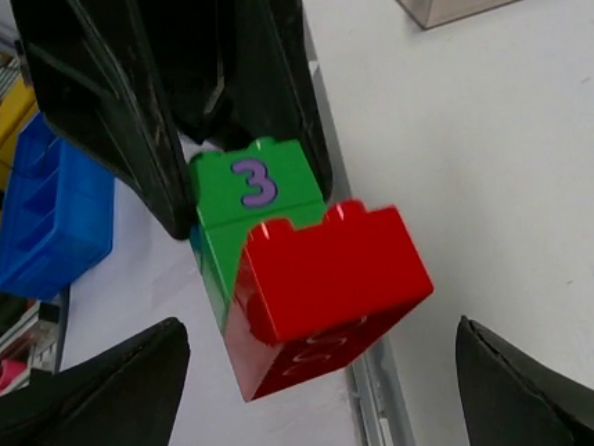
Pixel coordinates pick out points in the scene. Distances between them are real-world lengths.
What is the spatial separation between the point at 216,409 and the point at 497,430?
0.438m

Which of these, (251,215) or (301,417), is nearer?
(251,215)

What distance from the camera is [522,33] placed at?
0.419 m

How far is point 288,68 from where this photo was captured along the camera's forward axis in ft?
0.514

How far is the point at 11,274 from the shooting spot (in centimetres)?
81.5

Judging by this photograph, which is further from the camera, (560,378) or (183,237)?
(183,237)

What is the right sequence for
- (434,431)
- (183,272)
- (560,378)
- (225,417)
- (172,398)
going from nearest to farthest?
(560,378)
(172,398)
(434,431)
(225,417)
(183,272)

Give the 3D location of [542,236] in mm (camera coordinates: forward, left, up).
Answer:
(340, -160, -8)

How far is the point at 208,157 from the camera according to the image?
0.471 feet

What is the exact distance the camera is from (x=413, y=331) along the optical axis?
38.4cm

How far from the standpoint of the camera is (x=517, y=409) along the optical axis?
3.62 inches

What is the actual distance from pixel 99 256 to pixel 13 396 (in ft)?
2.511

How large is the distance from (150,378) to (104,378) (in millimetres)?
21

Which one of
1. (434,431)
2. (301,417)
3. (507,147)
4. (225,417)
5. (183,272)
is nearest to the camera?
(434,431)

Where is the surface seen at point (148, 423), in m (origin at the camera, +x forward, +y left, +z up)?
(0.118, 0.032, -0.044)

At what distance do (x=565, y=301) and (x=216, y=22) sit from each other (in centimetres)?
25.2

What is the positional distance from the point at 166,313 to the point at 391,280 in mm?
571

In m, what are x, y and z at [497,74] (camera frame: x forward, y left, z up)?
(0.421, -0.157, 0.116)

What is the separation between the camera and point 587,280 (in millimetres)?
308

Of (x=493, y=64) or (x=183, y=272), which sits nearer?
(x=493, y=64)

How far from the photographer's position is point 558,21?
0.398m

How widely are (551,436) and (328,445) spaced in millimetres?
345

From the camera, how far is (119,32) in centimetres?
14.1
